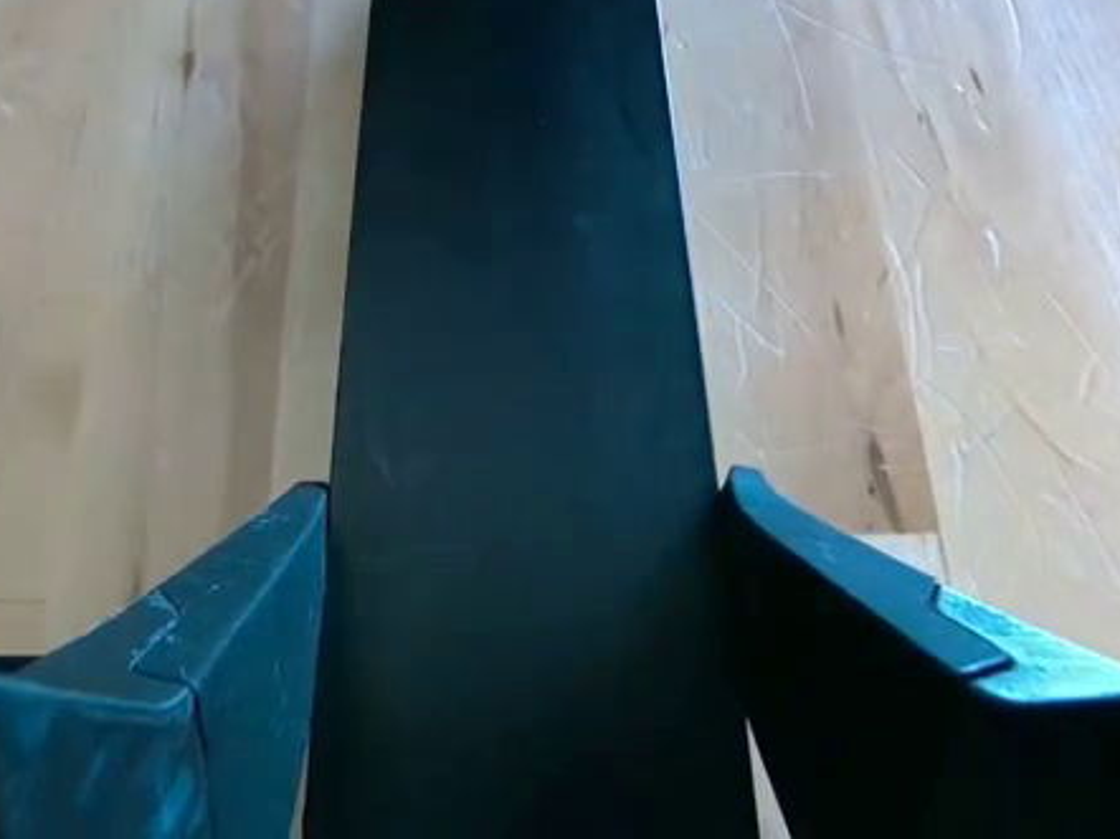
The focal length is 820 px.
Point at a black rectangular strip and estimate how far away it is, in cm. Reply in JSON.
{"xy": [528, 708], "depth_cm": 8.7}
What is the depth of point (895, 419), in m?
0.162
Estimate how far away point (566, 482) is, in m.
0.099
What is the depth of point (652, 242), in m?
0.115
